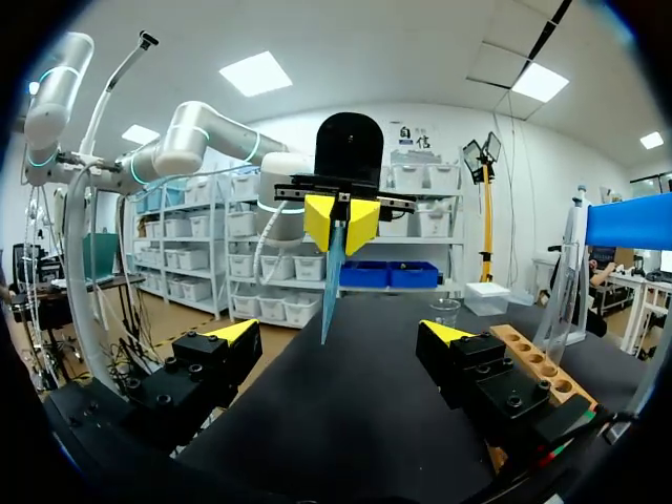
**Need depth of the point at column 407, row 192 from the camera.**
1.81 meters.

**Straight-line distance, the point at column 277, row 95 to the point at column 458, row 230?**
2.57 meters.

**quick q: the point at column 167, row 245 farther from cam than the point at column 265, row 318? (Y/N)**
Y.

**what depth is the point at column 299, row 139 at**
2.52 meters.

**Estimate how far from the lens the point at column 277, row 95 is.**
2.14 meters.

